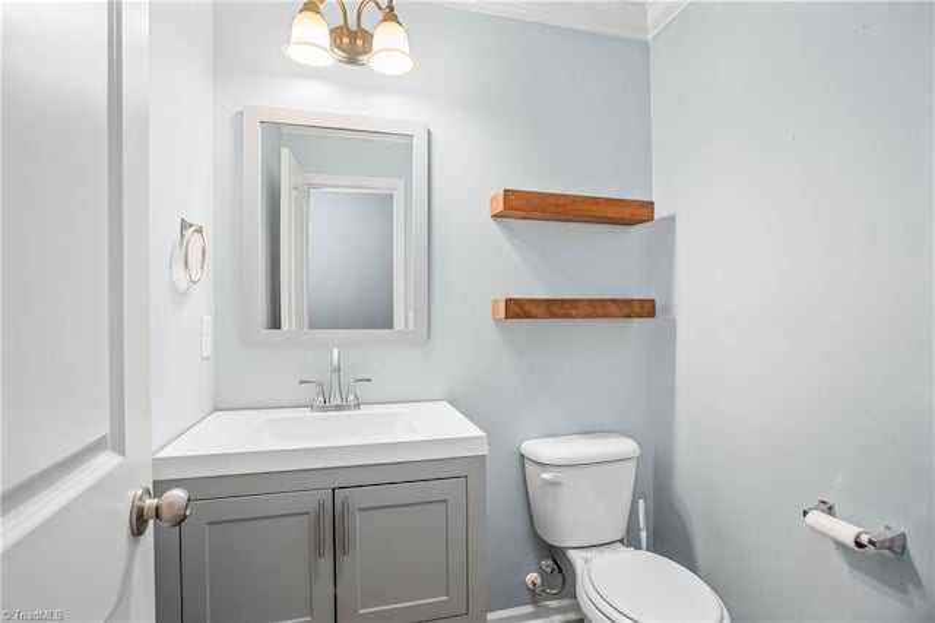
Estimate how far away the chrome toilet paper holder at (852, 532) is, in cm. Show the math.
Edge pixels: (802, 510), (905, 550)
True size ≈ 25.4 cm
Size in pixels = √((905 − 802)² + (550 − 510)²) = 110 px
Focal length ≈ 460 px
Distance = focal length × true size / size in pixels = 460 × 25.4 / 110 = 106.2 cm
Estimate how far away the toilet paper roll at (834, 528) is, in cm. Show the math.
Edge pixels: (804, 521), (865, 548)
True size ≈ 16.1 cm
Size in pixels = √((865 − 804)² + (548 − 521)²) = 67 px
Distance = focal length × true size / size in pixels = 460 × 16.1 / 67 = 110.5 cm
